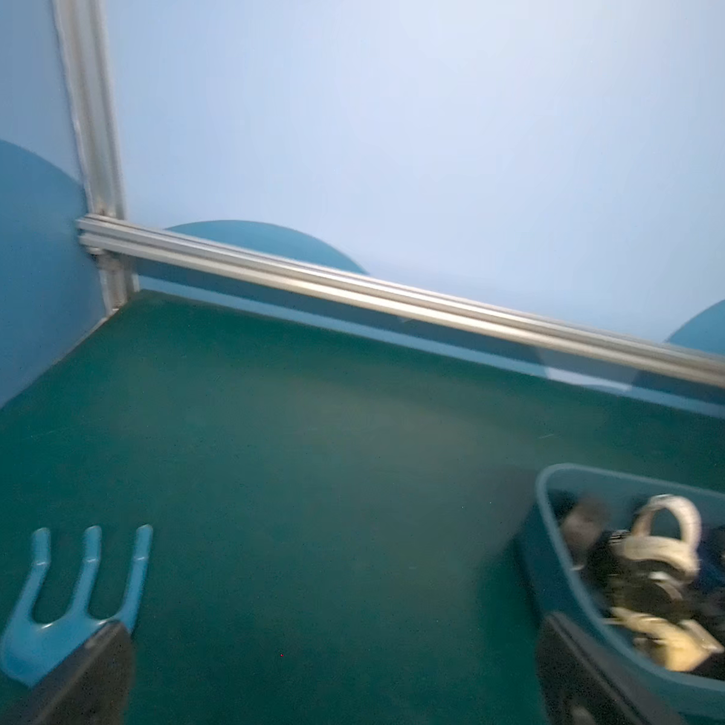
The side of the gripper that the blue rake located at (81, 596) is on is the left.
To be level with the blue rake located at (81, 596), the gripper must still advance 107 millimeters.
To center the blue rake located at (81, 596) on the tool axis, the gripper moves 160 millimeters to the left and 140 millimeters down.
